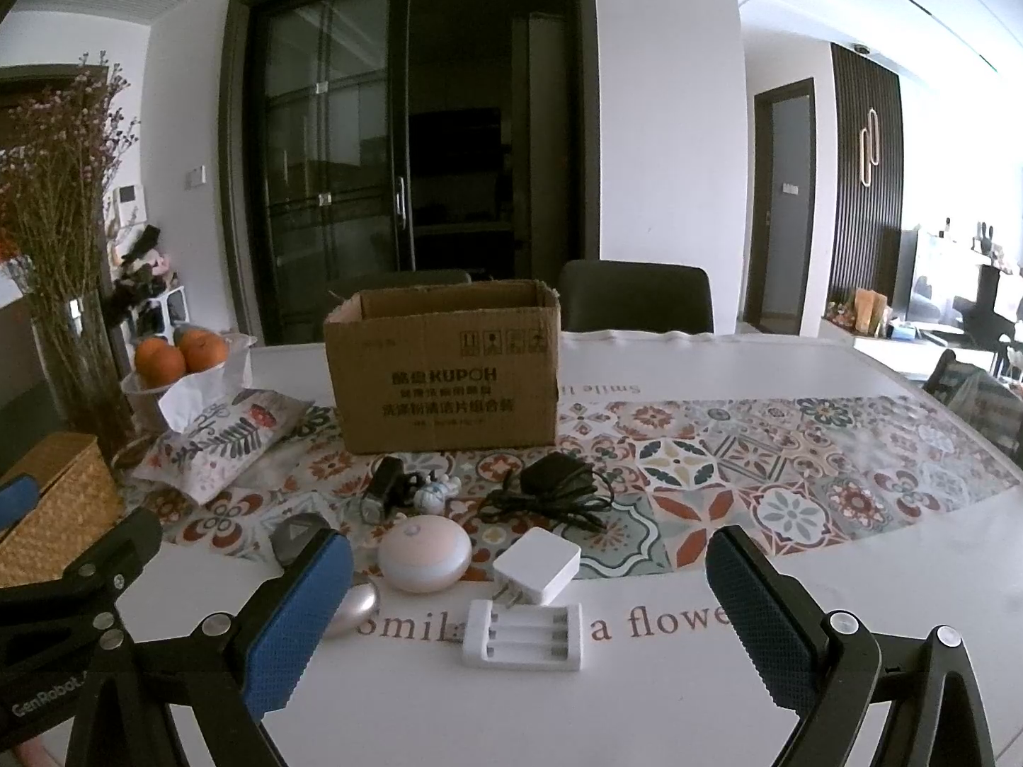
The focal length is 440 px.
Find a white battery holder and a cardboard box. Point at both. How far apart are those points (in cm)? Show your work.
White battery holder: pixel (519, 636), depth ≈ 25.3 cm
Cardboard box: pixel (432, 368), depth ≈ 40.2 cm
Gap across the image ≈ 20.1 cm
Depth gap = 40.2 - 25.3 = 14.9 cm
Straight-line distance = sqrt(gap across the image^2 + depth gap^2) = sqrt(20.1^2 + 14.9^2) = 25.0 cm
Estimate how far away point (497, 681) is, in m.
0.227
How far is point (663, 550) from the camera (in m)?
0.322
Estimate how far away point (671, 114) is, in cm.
128.0
